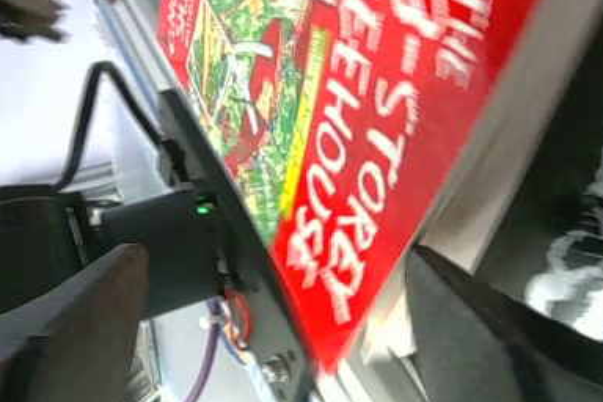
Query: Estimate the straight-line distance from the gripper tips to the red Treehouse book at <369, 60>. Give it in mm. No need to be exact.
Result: 53 millimeters
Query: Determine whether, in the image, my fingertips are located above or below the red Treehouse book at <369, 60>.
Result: below
